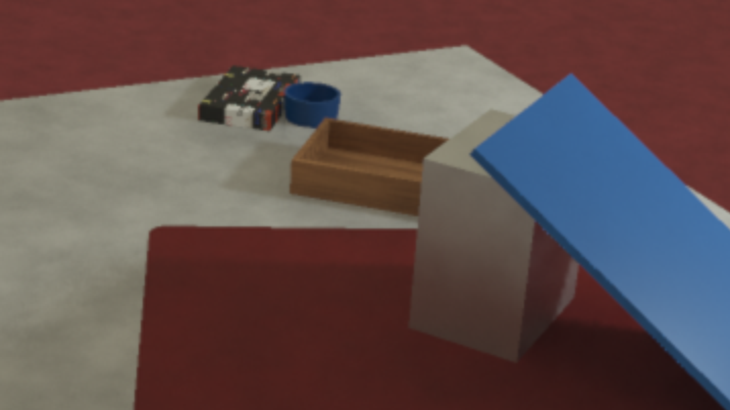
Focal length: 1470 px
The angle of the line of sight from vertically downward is 64°.
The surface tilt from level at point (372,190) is 90°.
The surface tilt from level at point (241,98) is 1°.
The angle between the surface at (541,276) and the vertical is 0°.
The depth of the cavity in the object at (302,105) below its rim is 2 centimetres.
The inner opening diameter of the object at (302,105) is 4 centimetres.
